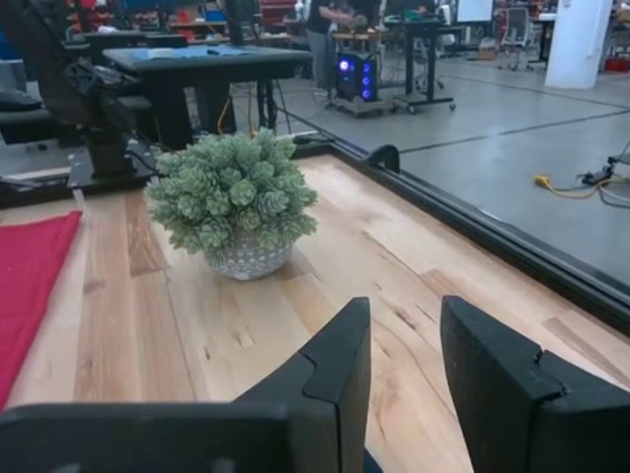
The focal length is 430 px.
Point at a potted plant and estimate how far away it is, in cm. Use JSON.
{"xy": [230, 195], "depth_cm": 35.3}
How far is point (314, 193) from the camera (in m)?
0.419
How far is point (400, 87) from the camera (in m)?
4.891
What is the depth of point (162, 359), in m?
0.334
